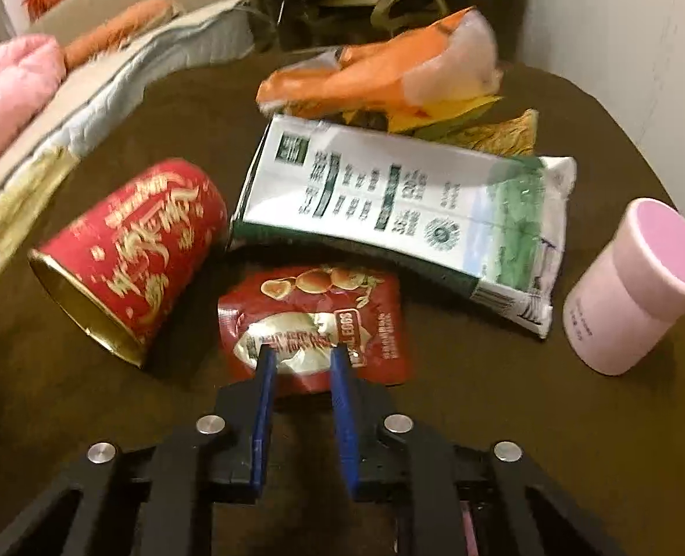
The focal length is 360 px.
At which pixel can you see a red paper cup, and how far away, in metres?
(134, 254), 0.119 metres

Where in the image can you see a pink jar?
(639, 289)

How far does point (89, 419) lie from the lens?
0.126 meters

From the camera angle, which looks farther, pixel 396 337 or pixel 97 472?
pixel 396 337

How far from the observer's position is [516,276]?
5.33 inches

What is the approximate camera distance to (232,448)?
7.5 centimetres

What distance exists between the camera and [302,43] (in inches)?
50.05

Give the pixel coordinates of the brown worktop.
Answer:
(593,457)

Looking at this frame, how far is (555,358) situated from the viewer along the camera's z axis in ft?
0.460

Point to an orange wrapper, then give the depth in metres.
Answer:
(378, 68), 0.136 metres

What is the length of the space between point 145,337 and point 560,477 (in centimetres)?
17.6

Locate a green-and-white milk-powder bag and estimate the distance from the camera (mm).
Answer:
(407, 219), 149 mm

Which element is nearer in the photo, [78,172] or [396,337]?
[396,337]

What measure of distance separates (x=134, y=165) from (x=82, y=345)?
16.3cm

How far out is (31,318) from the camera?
0.523ft

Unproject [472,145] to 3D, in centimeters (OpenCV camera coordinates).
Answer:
(7.0, -6.9, 17.4)

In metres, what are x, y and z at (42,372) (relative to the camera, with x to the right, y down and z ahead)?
(-0.158, 0.053, 0.138)

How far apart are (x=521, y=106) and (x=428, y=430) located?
30.8cm

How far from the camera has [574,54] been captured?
64.1cm

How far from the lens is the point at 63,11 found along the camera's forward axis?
88.9 cm

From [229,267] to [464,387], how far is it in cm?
12.3

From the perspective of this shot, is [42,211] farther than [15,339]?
Yes
